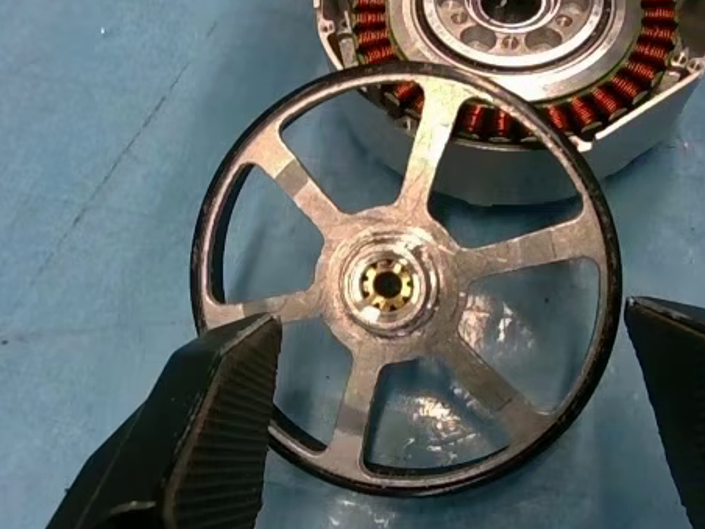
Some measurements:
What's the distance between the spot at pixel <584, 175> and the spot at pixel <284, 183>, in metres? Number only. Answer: 0.058
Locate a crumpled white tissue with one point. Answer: Not in the image.
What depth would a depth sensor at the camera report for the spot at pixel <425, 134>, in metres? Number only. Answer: 0.120
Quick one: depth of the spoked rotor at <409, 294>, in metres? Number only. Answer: 0.112
